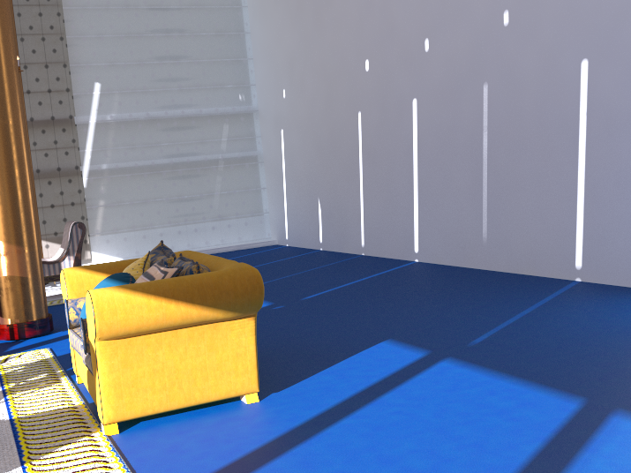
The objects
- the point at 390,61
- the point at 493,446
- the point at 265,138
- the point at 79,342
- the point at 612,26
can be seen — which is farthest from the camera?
the point at 265,138

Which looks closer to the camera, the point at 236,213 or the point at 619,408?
the point at 619,408

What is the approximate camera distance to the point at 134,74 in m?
14.1

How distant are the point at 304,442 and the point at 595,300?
3.77m

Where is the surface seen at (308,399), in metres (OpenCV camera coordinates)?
(-0.04, 0.98, 4.74)

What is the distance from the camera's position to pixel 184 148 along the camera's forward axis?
572 inches

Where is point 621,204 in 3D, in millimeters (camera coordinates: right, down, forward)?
(2811, -297, 7195)

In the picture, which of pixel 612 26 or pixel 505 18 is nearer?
pixel 612 26

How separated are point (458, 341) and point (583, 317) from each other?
1141 mm

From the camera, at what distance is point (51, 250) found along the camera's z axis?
542 inches

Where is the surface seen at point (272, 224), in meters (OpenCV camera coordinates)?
(-0.84, -0.23, 15.23)

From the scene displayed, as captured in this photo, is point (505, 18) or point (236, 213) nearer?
point (505, 18)

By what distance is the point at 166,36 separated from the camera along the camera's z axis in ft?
47.0

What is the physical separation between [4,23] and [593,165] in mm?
5823

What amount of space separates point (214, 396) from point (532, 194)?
483 centimetres

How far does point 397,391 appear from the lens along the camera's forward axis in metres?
4.72

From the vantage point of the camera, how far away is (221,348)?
464cm

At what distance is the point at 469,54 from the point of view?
8926 millimetres

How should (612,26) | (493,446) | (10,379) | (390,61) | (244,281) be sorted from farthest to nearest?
(390,61) > (612,26) > (10,379) > (244,281) > (493,446)

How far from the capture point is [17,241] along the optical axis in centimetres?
759

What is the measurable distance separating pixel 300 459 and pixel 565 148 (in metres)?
5.11

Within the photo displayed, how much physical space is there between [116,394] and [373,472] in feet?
5.42

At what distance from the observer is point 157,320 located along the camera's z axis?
14.2 feet
